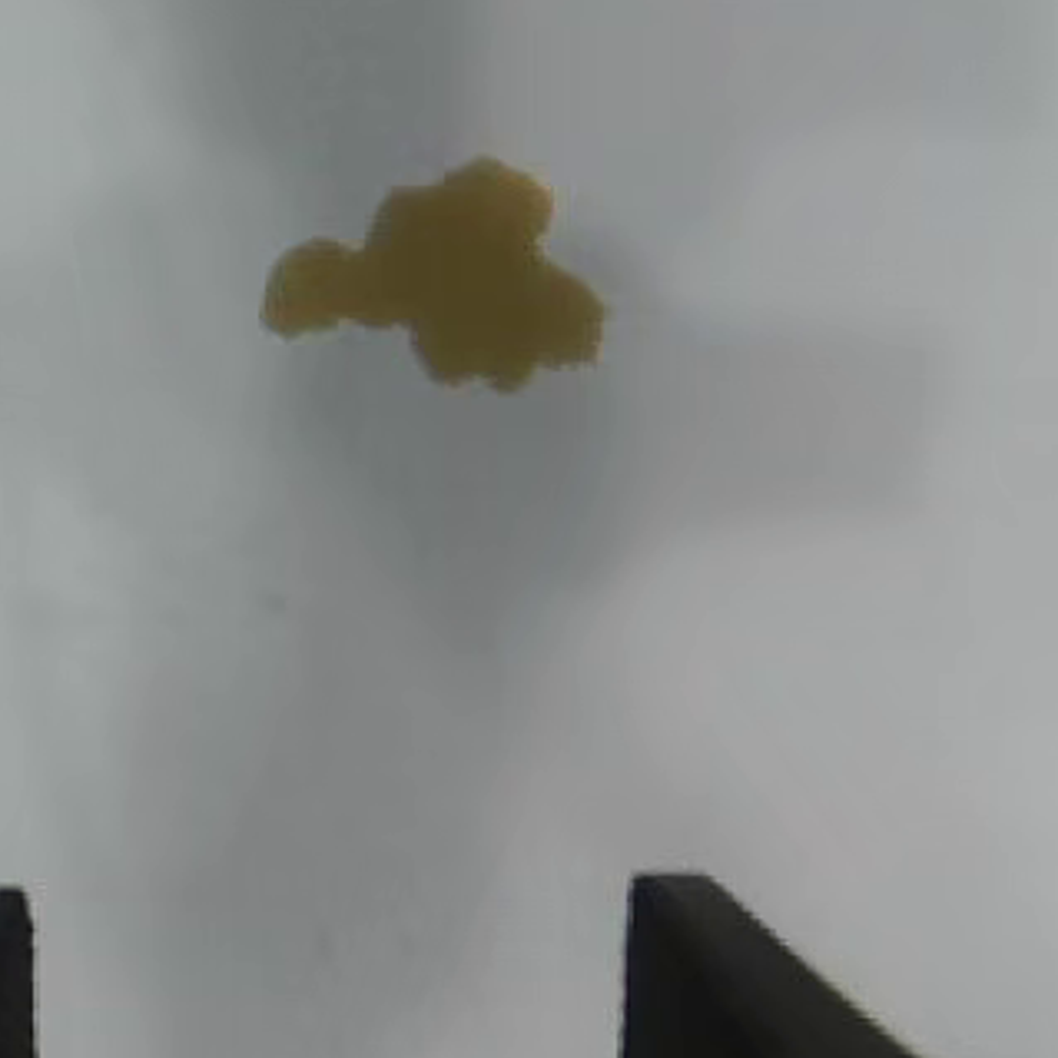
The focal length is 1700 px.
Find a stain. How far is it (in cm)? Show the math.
Position in the image: (452, 263)
Opposite edges: (392, 193), (458, 384)
Apparent size = √((458 − 392)² + (384 − 193)²) = 202 px
Physical size ≈ 3.7 cm
Depth = focal length × physical size ÷ apparent size = 1700 × 3.7 ÷ 202 = 31.1 cm
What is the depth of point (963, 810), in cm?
27.2
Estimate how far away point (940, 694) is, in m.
0.273
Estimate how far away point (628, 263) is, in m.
0.291
